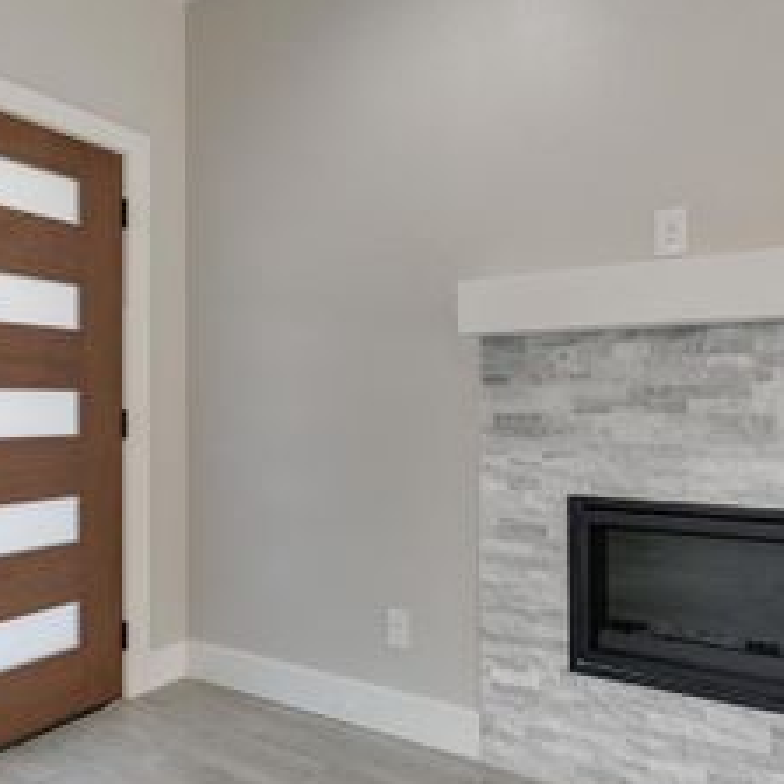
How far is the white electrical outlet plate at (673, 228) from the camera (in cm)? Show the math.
Edges: (671, 207), (671, 256)
Physical span ≈ 13.9 cm
Span in pixels = 256 − 207 = 49 px
Focal length ≈ 680 px
Depth = focal length × physical span / span in pixels = 680 × 13.9 / 49 = 192.9 cm
